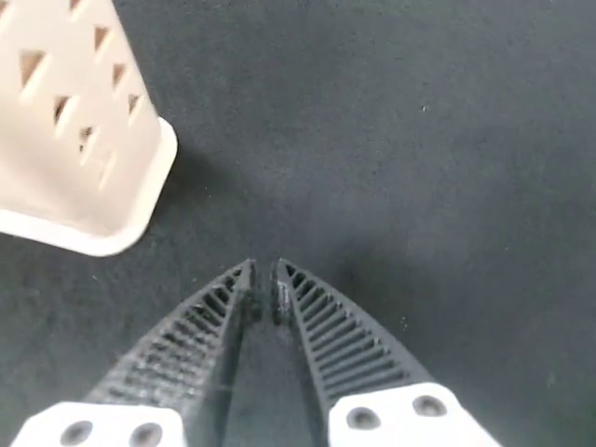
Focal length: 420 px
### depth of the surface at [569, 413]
~0.161 metres

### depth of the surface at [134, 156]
~0.167 metres

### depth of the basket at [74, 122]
~0.123 metres

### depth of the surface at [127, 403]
~0.080 metres

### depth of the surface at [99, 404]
~0.079 metres

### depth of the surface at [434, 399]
~0.080 metres

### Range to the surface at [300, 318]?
~0.106 metres

